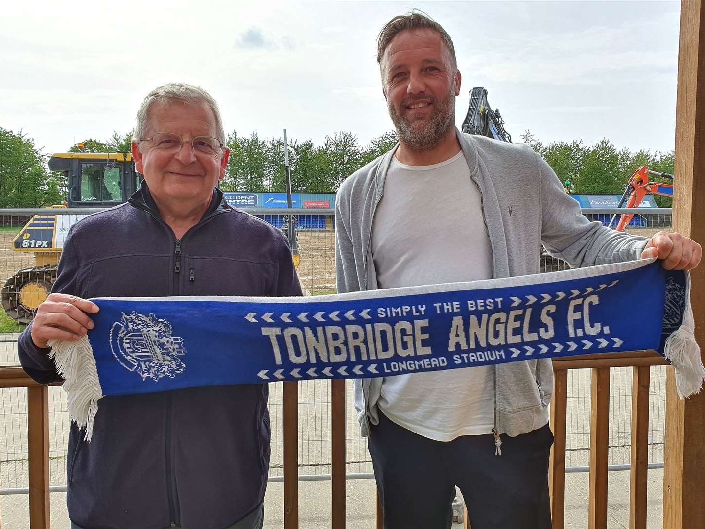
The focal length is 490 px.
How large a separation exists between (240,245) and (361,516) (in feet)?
8.26

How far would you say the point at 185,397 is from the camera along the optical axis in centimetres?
155

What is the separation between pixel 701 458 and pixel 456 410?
4.09ft

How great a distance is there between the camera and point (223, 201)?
1.67 metres

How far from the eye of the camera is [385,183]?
6.16ft

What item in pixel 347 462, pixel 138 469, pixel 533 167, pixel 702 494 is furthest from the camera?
pixel 347 462

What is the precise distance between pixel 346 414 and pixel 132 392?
3700mm

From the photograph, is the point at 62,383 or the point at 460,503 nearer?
the point at 62,383

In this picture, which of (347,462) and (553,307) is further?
(347,462)

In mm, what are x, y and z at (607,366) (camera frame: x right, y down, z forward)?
(1104, 440, 2139)

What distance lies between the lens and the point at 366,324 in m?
1.62

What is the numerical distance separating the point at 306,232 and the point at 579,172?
1425 inches

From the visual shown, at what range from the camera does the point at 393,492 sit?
178cm

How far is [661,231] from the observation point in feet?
5.26

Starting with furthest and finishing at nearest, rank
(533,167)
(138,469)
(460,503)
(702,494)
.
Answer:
(460,503)
(702,494)
(533,167)
(138,469)

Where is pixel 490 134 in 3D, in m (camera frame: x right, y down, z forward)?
(3.28, -3.08, 11.71)

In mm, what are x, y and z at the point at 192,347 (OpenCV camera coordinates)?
(-513, 266, 1583)

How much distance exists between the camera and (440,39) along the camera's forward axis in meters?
1.80

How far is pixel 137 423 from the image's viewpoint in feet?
4.92

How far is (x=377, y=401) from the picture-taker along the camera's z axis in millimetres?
1845

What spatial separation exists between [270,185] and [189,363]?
31971 millimetres

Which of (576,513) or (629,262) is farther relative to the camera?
(576,513)

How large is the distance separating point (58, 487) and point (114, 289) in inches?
107
